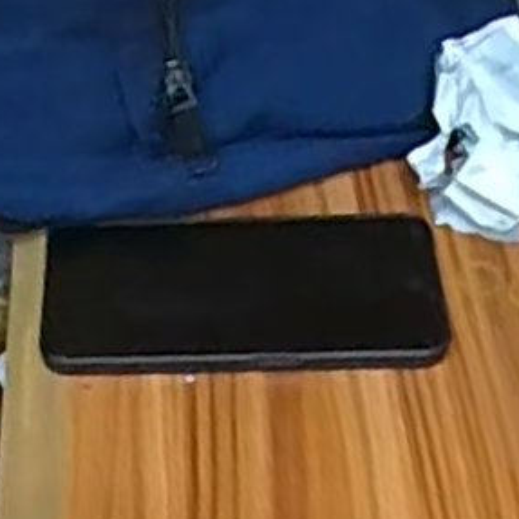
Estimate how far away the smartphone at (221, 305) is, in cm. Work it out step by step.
Edges: (40, 305), (443, 292)
Physical size across the line of sight ≈ 17.4 cm
Apparent size = √((443 − 40)² + (305 − 292)²) = 403 px
Focal length ≈ 1220 px
Depth = focal length × physical size ÷ apparent size = 1220 × 17.4 ÷ 403 = 52.7 cm
